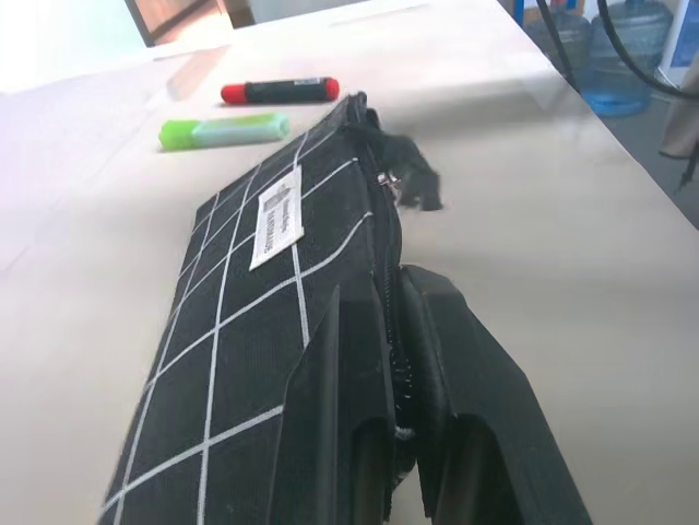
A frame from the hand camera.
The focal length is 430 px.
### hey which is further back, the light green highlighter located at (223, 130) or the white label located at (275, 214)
light green highlighter

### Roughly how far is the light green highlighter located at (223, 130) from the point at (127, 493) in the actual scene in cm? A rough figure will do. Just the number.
31

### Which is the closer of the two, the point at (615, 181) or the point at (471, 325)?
point at (471, 325)

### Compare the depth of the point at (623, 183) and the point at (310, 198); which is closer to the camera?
point at (310, 198)

